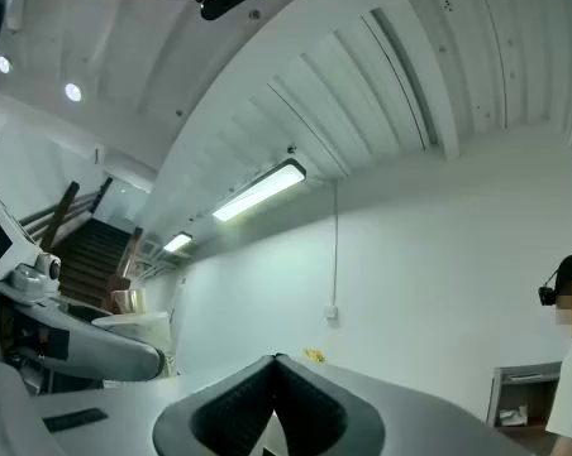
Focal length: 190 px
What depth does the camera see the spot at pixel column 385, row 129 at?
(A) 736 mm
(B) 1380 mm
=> B
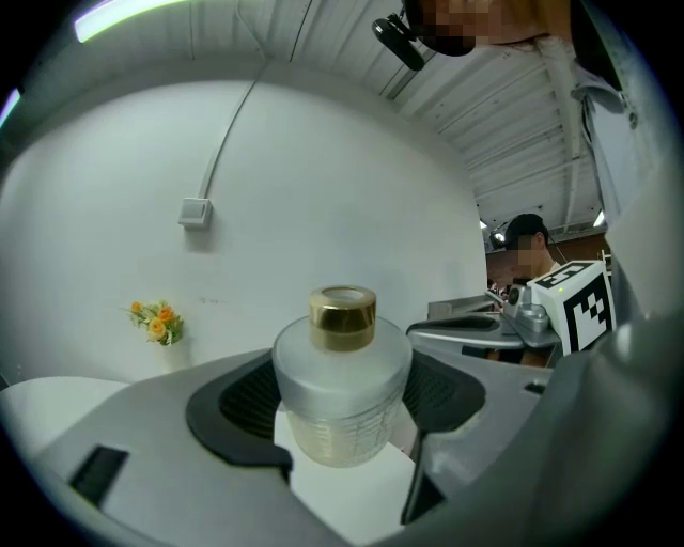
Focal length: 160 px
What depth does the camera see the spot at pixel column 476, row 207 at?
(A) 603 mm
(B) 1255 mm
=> B
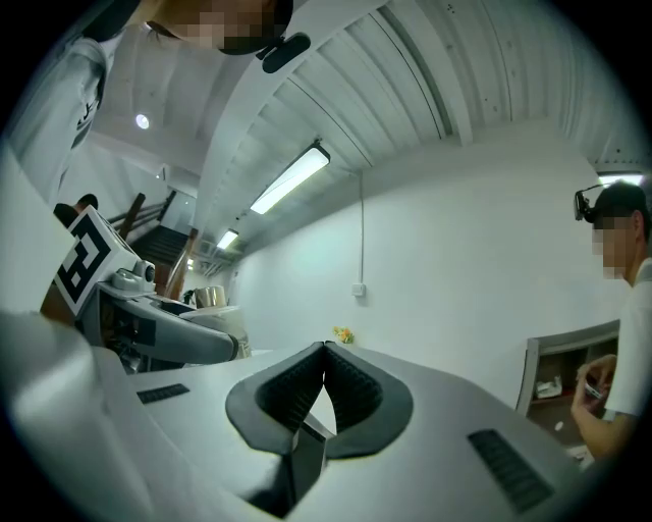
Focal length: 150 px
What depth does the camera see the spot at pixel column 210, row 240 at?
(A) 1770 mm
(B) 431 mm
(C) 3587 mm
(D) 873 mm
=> C
